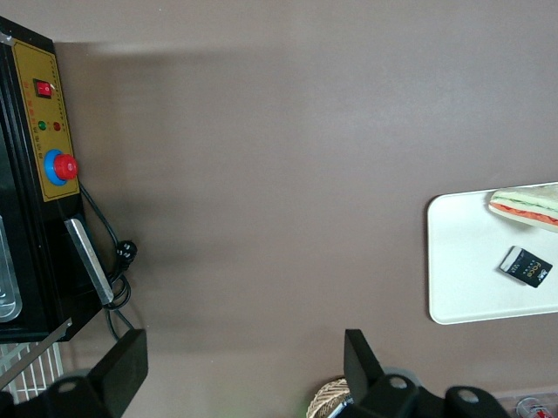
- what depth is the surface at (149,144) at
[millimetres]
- 568 mm
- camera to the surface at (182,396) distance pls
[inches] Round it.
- 26 in
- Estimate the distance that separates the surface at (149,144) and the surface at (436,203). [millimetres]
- 506 mm
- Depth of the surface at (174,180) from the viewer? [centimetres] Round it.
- 58 cm
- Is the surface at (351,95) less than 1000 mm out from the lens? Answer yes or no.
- yes
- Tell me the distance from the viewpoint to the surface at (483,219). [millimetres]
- 605 mm
